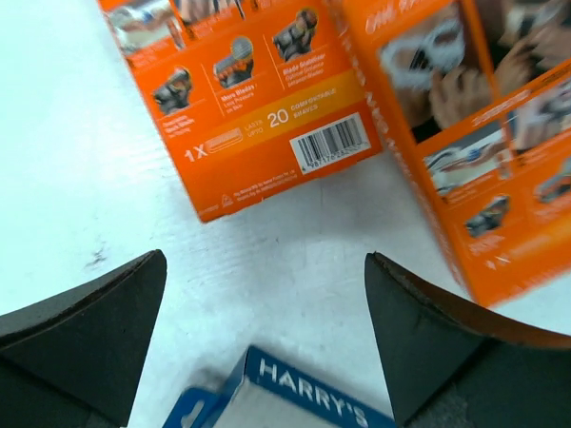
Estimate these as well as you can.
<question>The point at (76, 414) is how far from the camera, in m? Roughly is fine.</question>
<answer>0.08</answer>
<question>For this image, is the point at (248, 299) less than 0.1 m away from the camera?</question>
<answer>No.</answer>
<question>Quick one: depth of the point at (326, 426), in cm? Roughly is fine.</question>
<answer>21</answer>
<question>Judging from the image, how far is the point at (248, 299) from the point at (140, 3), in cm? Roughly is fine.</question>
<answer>17</answer>
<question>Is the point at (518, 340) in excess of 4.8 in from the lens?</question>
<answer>No.</answer>
